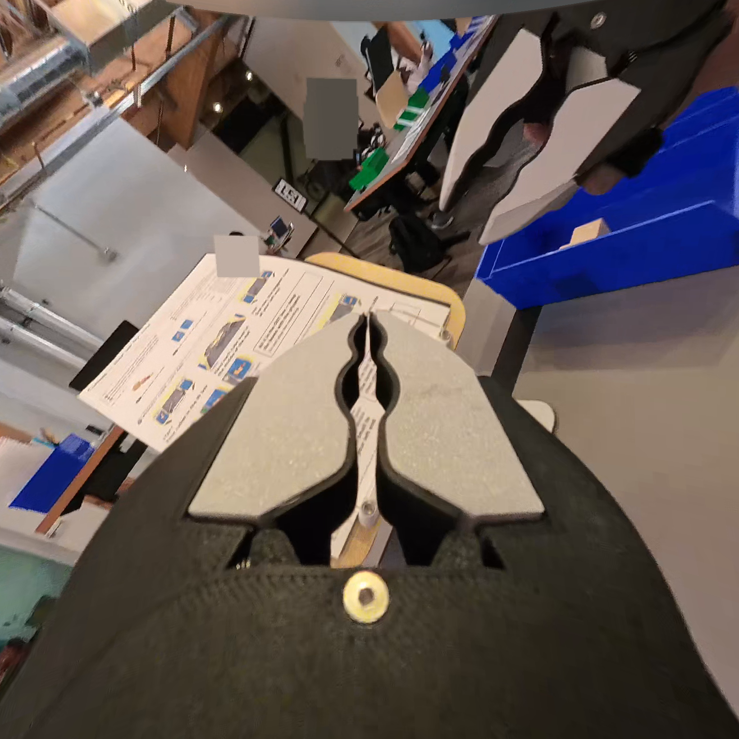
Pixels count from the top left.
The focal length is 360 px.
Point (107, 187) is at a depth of 12.3 feet.
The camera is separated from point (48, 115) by 10.8 feet.
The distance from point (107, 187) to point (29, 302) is 4.8 feet.
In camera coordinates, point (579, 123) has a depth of 0.5 feet.
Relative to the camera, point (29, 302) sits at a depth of 10.7 feet.
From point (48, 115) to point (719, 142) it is 16.4 feet.
